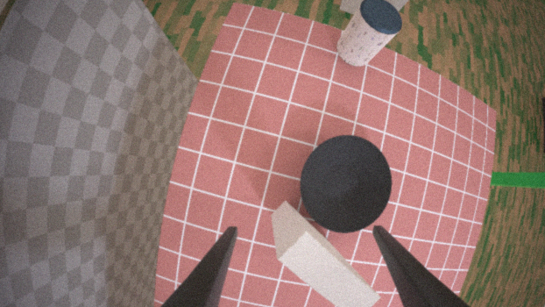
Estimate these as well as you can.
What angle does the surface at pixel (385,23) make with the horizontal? 0°
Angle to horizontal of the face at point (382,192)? 49°
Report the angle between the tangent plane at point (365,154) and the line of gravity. 45°
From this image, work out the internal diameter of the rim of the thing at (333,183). 14.0 centimetres
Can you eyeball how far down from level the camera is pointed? 86°
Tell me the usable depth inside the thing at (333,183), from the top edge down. 4.0 centimetres
